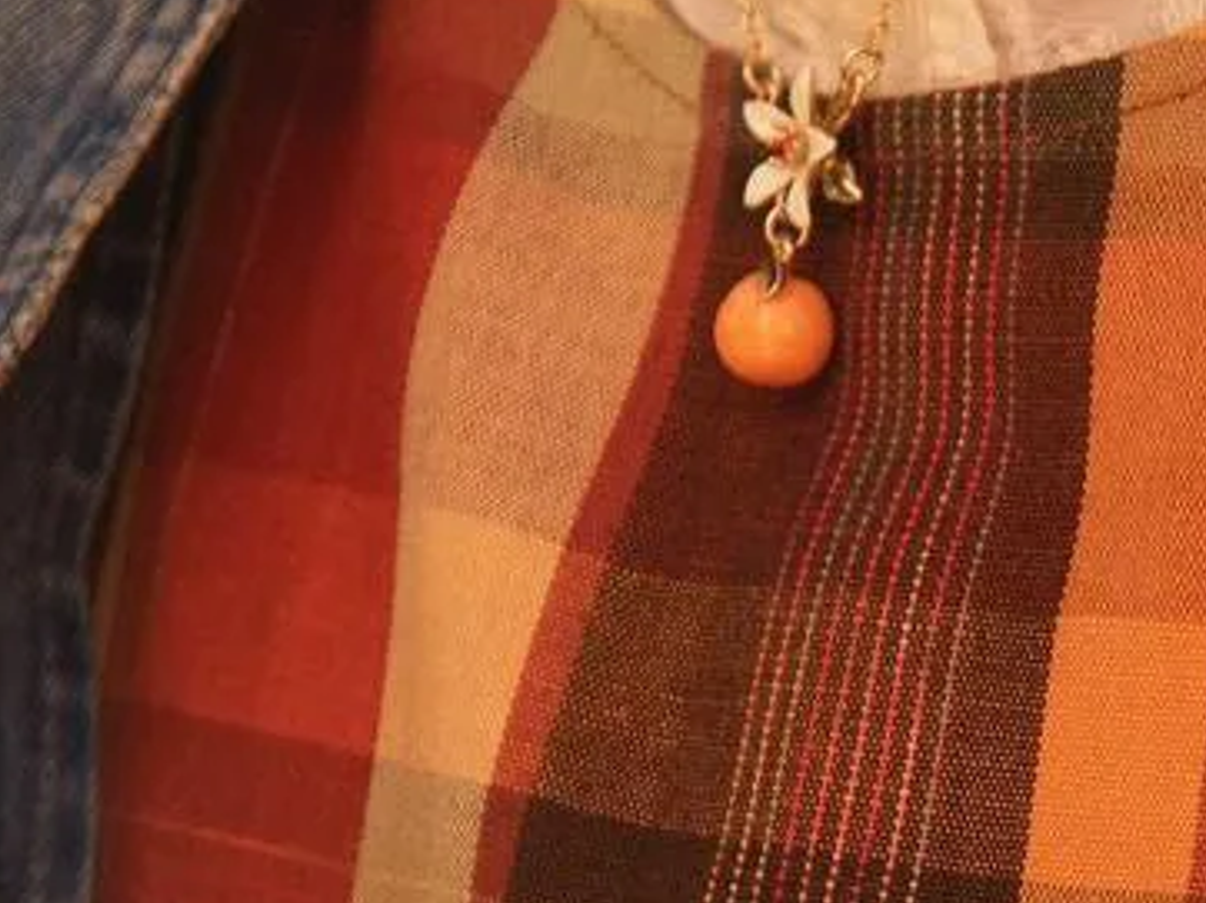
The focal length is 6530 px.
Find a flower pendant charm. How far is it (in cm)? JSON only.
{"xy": [784, 204], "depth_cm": 56.6}
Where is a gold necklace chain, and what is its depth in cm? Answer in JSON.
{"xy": [784, 94], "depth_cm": 57.3}
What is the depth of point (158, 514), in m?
0.621
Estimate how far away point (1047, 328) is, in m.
0.557
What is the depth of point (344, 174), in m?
0.610
